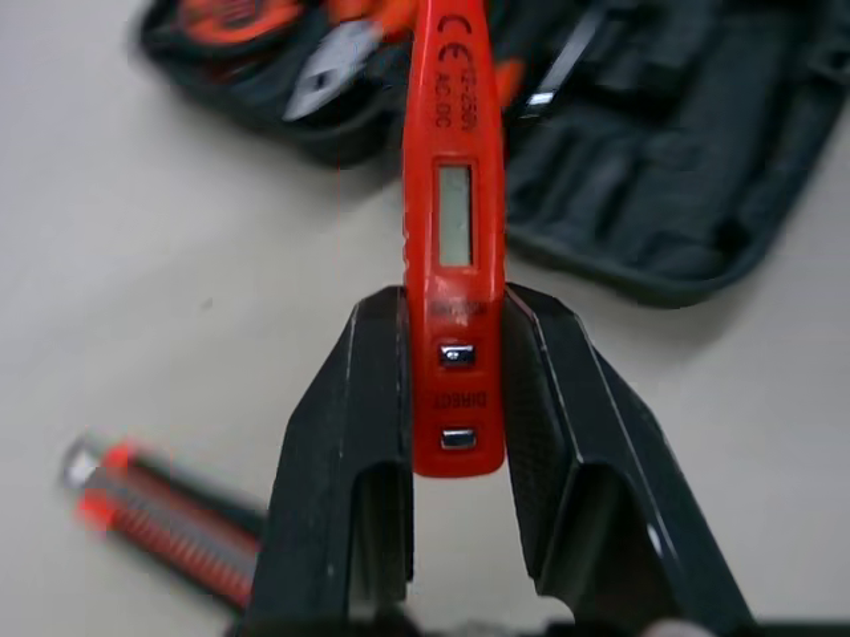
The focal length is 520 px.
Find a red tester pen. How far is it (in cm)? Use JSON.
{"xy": [457, 159], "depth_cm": 9.3}
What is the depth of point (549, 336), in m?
0.074
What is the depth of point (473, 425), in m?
0.087
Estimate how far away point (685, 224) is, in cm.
18.1
